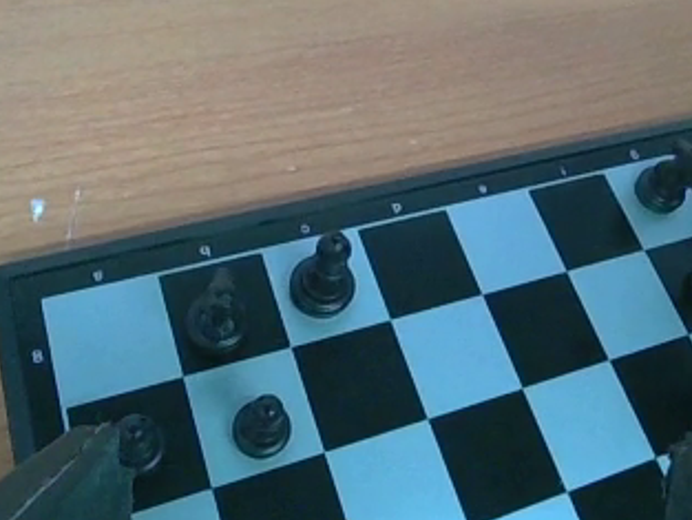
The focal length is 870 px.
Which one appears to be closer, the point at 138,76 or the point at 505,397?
the point at 505,397

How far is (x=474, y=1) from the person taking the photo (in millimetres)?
353

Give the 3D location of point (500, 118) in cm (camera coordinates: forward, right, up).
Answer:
(32.8, 6.0, 5.5)

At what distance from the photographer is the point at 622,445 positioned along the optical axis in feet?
0.853

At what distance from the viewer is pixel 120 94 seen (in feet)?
0.995

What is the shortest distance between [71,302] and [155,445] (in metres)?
0.049

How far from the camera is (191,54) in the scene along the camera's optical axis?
0.316 m

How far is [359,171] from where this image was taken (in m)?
0.306

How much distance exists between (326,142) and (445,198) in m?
0.050

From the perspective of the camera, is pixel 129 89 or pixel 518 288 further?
pixel 129 89

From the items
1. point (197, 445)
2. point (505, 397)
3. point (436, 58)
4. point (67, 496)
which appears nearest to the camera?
point (67, 496)

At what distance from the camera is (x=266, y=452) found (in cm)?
23.9

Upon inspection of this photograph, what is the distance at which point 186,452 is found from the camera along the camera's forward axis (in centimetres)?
23.9

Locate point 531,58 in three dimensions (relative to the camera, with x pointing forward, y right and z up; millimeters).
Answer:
(344, 76, 82)

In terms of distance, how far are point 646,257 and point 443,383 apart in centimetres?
8.8

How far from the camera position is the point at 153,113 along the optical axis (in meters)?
0.302

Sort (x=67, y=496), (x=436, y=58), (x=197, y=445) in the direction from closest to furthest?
(x=67, y=496)
(x=197, y=445)
(x=436, y=58)

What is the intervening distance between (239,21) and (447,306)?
0.458 feet

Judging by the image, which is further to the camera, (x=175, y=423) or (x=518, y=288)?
(x=518, y=288)

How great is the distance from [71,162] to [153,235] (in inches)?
1.89

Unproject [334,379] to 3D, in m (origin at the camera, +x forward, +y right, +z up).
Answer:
(0.255, -0.003, -0.034)

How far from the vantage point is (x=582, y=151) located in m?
0.306

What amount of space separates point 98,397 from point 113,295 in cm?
3.0
